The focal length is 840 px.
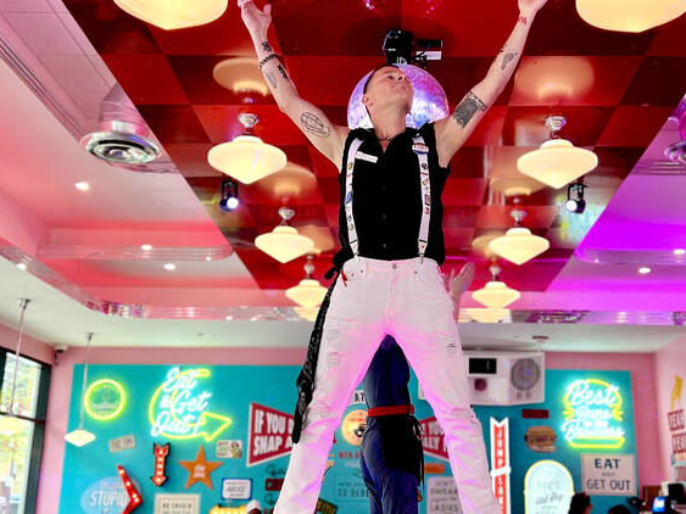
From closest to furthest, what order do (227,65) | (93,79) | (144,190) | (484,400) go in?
1. (227,65)
2. (93,79)
3. (144,190)
4. (484,400)

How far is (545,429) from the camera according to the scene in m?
12.3

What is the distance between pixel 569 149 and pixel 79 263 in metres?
7.17

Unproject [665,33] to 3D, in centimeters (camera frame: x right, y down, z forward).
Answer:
(172, -119, 441)

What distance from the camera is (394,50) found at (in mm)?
3855

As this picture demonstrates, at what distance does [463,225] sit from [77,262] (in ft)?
17.2

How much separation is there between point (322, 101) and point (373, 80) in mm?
2772

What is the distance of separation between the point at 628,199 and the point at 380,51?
4176 mm

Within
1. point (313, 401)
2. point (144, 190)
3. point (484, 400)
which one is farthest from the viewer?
point (484, 400)

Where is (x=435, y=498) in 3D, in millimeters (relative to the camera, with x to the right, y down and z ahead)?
(1340, 3499, 12082)

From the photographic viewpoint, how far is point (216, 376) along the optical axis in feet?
41.7

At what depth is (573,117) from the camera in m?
5.44

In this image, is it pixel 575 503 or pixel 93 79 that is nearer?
pixel 93 79

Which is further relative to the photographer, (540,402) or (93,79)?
(540,402)

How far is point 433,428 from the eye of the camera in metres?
12.4

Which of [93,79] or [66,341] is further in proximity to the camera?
[66,341]

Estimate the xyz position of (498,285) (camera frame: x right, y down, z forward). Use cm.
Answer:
(159, 29, 848)

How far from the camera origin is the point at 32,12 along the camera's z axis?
203 inches

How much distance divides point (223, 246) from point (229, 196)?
2.42 meters

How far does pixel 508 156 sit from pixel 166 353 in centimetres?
815

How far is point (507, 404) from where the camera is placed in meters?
12.3

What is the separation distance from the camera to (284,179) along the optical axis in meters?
6.71

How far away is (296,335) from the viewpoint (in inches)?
454
